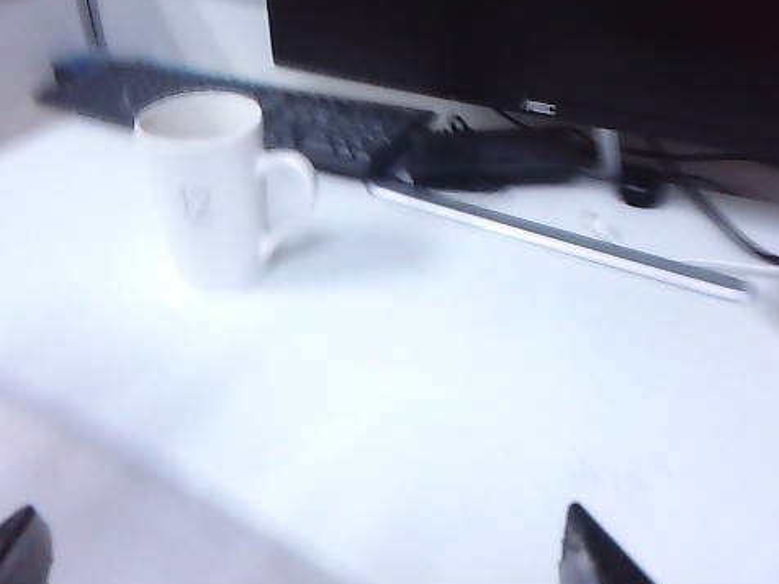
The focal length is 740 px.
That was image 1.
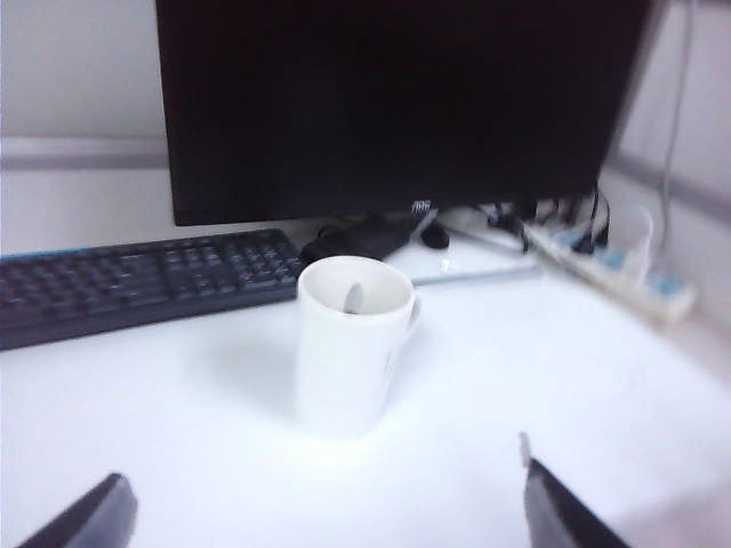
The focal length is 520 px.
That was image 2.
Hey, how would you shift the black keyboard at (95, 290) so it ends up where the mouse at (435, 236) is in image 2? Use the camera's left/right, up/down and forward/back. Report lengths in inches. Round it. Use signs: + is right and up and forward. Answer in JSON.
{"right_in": 14, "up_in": 3, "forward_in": 9}
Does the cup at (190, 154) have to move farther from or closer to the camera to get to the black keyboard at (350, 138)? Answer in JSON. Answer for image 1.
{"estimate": "farther"}
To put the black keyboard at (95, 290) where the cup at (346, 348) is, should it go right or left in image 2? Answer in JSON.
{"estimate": "right"}
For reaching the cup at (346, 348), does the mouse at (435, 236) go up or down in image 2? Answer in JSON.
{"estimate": "down"}
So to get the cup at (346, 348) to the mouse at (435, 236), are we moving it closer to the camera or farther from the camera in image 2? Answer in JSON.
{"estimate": "farther"}
